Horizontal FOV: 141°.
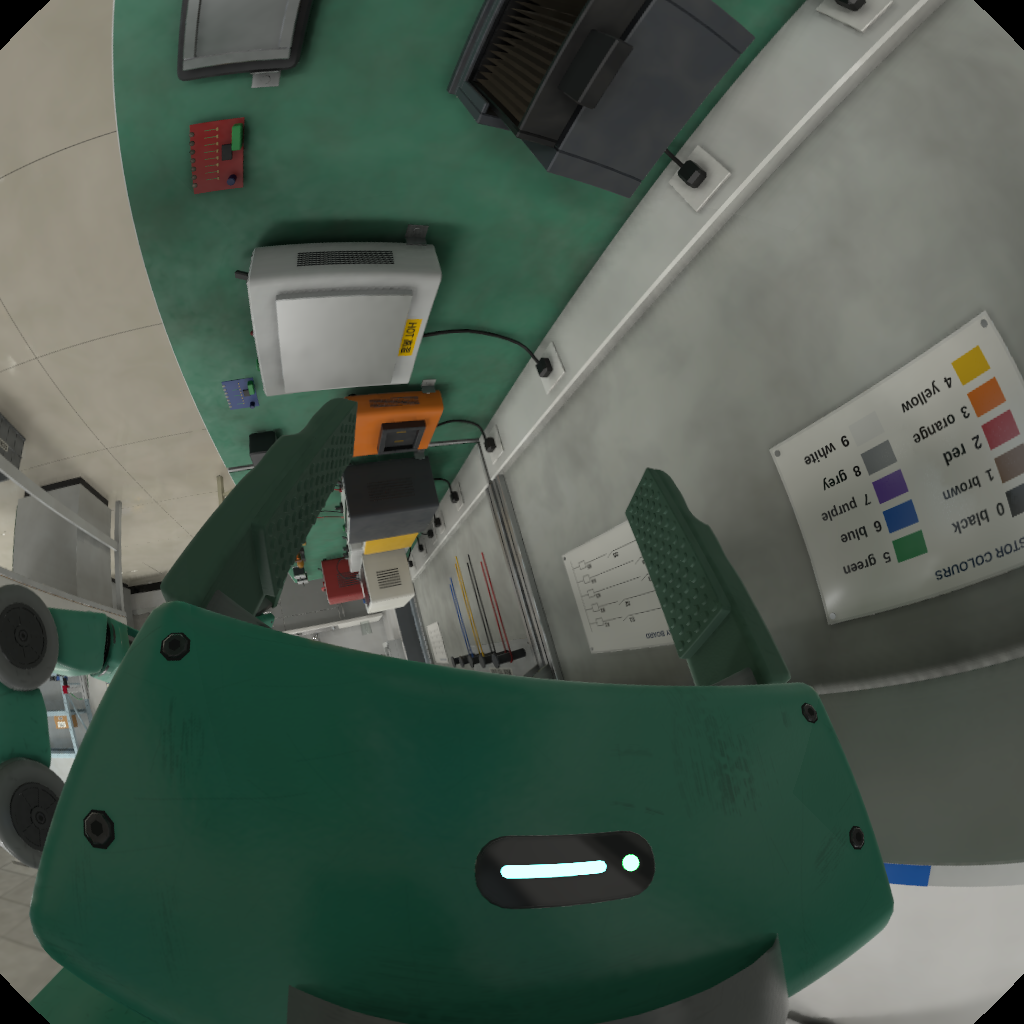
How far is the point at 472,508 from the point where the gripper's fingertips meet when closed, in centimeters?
115.2

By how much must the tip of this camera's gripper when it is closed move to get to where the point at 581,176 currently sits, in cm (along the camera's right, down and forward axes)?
(5.5, -22.8, 8.8)

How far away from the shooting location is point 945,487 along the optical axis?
232 millimetres

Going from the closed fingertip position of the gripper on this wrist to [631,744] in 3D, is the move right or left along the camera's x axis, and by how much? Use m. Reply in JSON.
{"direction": "right", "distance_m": 0.018}

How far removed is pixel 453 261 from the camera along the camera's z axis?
0.526m

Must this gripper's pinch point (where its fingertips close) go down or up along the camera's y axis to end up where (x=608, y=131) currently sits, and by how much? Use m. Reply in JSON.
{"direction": "up", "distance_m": 0.243}

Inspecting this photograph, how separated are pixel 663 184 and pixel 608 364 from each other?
312 millimetres

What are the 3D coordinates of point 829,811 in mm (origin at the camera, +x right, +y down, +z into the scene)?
(47, 44, 37)

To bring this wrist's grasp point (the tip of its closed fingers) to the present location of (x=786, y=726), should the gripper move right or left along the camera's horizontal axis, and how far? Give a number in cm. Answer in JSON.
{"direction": "right", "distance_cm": 4.7}

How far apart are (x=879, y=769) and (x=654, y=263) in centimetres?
62.5

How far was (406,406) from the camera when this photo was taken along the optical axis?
0.784 m

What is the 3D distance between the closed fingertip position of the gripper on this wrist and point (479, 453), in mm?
1011

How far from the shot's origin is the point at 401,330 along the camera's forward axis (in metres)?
0.512

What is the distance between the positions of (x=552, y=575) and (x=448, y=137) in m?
0.835

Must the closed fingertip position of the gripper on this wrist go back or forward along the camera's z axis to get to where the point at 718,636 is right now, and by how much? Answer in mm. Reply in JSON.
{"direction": "back", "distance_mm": 51}

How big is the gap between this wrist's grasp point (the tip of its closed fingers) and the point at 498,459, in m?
0.896

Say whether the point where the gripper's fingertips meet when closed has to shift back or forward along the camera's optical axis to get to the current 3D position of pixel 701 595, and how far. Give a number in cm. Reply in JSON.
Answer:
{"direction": "back", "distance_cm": 4.5}

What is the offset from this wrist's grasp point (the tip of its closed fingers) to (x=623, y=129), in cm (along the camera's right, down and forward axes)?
(8.1, -24.6, 4.8)

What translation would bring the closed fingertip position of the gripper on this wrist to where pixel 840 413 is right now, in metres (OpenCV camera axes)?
(0.344, -0.084, 0.183)

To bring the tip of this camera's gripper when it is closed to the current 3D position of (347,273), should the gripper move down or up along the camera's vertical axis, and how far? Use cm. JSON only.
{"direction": "up", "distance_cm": 26.0}
